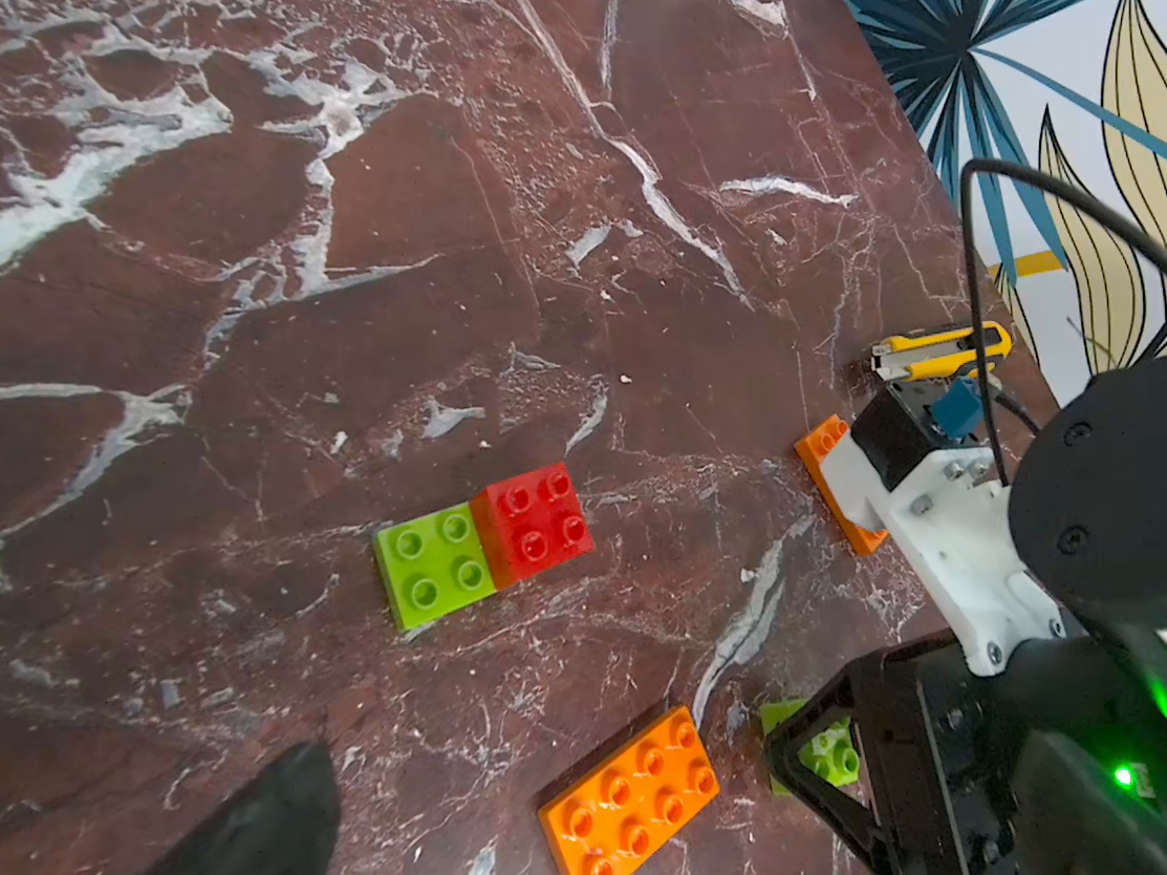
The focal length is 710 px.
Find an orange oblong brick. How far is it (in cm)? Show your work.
Position in the image: (618, 814)
Opposite edges: (558, 866), (703, 745)
Size in pixels = √((703 − 558)² + (866 − 745)²) = 189 px
Actual size ≈ 6.4 cm
Distance = focal length × actual size / size in pixels = 710 × 6.4 / 189 = 24.0 cm
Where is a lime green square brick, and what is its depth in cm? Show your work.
Position in the image: (436, 578)
Opposite edges: (417, 519), (448, 611)
Size in pixels = √((448 − 417)² + (611 − 519)²) = 97 px
Actual size ≈ 3.1 cm
Distance = focal length × actual size / size in pixels = 710 × 3.1 / 97 = 22.7 cm
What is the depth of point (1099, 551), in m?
0.14
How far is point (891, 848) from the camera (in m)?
0.21
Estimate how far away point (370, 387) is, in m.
0.26
